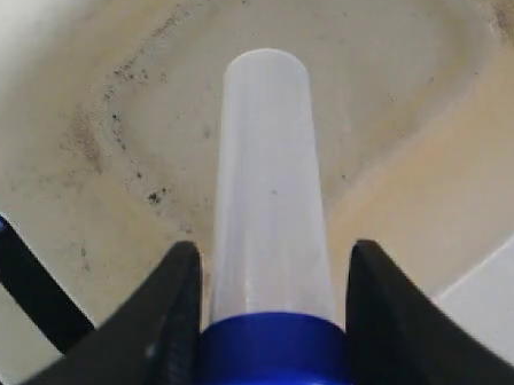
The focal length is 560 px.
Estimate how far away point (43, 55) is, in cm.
25.1
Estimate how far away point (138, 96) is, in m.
0.33
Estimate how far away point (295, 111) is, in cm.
14.9
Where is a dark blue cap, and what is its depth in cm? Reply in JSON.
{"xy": [271, 368], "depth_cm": 10.2}
